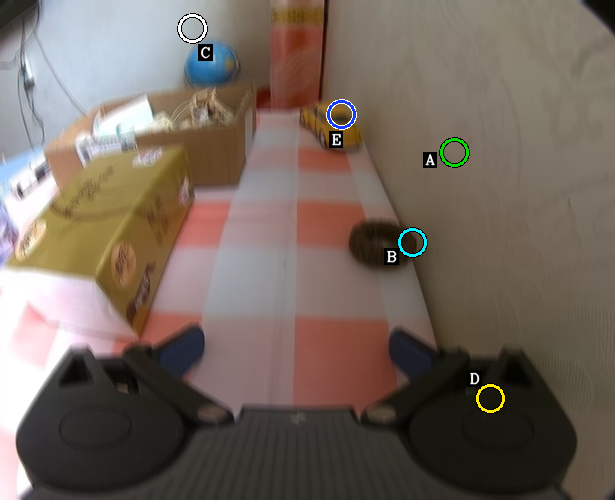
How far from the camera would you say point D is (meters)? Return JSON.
{"answer_m": 0.054}

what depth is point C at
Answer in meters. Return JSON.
{"answer_m": 0.812}

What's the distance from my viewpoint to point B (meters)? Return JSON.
{"answer_m": 0.184}

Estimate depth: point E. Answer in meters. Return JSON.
{"answer_m": 0.307}

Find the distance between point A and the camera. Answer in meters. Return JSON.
{"answer_m": 0.144}

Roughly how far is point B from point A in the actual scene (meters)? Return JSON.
{"answer_m": 0.068}

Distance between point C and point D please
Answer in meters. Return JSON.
{"answer_m": 1.336}

